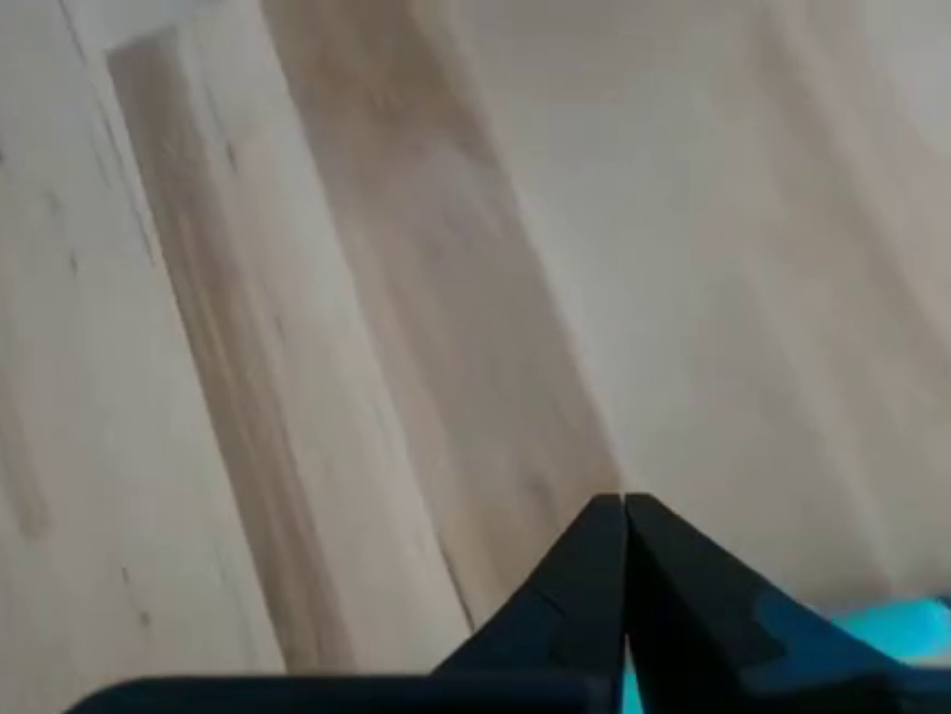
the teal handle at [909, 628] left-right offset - Right 2.3 inches
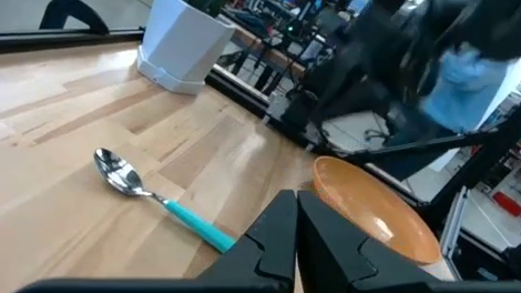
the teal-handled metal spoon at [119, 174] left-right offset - Left 6.2 inches
